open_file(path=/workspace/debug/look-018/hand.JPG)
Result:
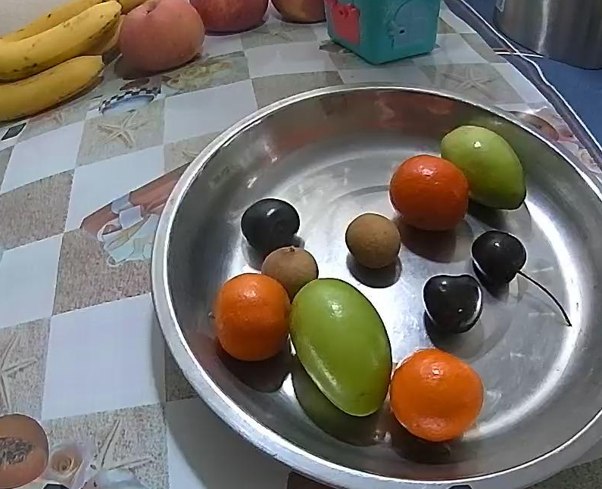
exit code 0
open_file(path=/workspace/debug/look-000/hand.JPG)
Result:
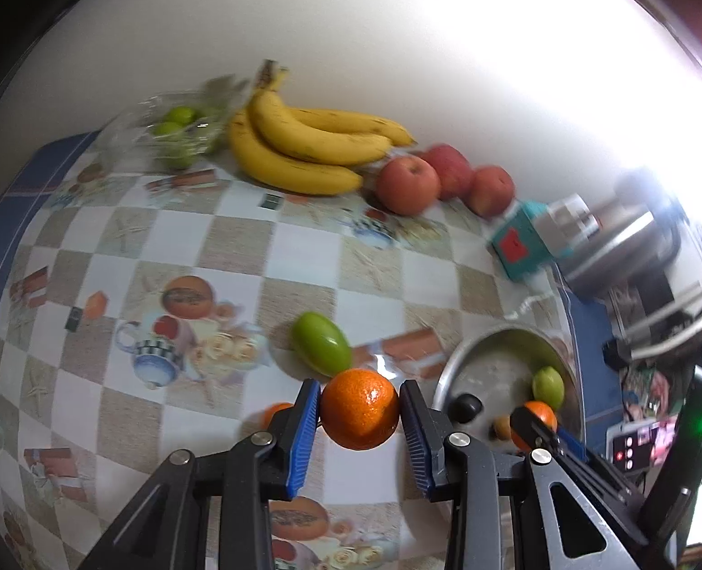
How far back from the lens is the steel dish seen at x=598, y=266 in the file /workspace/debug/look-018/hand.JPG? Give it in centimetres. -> 20.3 cm
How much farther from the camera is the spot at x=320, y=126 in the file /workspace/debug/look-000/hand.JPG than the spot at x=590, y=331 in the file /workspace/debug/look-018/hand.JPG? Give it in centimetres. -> 9.1 cm
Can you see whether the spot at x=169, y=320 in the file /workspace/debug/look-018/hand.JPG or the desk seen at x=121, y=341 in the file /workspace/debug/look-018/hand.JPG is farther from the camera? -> The desk seen at x=121, y=341 in the file /workspace/debug/look-018/hand.JPG
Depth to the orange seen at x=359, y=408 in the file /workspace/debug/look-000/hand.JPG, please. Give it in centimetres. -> 9.7 cm
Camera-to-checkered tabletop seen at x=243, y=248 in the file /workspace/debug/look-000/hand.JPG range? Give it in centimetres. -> 24.4 cm
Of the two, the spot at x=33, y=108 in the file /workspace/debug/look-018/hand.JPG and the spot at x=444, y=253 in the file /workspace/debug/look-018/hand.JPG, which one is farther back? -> The spot at x=33, y=108 in the file /workspace/debug/look-018/hand.JPG
